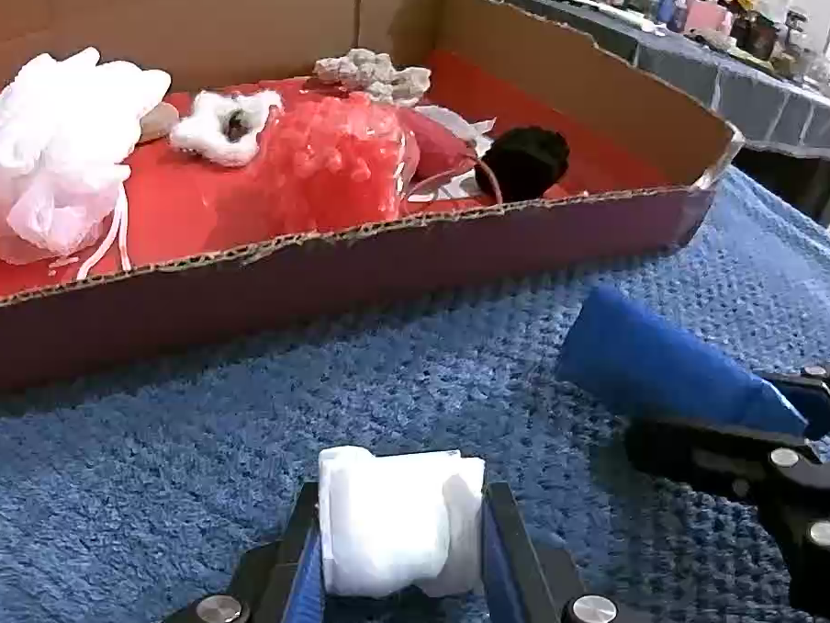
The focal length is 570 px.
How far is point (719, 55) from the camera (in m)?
1.004
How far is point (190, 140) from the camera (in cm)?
24.1
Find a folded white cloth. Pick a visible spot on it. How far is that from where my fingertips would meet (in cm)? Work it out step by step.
Where the fingertips would meet: pixel (400, 504), depth ≈ 13.1 cm
Folded white cloth: pixel (399, 529), depth ≈ 11.2 cm
Forward = object depth - fingertip depth = 11.2 - 13.1 = -1.9 cm
Right of the fingertips ≈ 0.0 cm
Down from the fingertips ≈ 0.0 cm
Straight-line distance = √(forward² + right² + down²) = √((-1.9)² + 0.0² + 0.0²) = 1.9 cm
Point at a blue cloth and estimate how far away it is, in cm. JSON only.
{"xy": [666, 359], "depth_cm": 14.8}
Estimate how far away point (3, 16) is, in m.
0.233
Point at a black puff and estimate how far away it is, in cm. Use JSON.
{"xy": [532, 157], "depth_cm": 23.5}
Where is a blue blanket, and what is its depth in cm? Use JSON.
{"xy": [41, 506], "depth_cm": 12.0}
